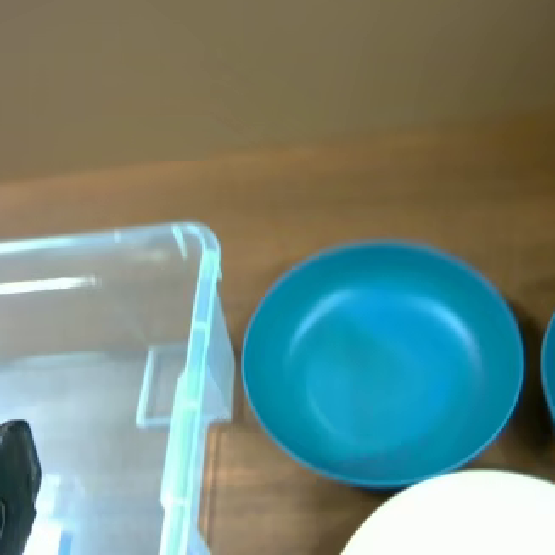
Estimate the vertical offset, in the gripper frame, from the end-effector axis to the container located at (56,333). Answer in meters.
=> down: 0.182 meters
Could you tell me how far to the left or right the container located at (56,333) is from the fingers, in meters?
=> left: 0.215 meters
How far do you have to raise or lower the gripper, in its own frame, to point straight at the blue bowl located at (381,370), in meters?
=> down: 0.200 meters
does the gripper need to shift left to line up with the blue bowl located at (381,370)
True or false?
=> false
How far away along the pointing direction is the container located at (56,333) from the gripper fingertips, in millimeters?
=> 311 millimeters
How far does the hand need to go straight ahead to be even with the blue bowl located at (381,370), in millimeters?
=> 286 millimeters
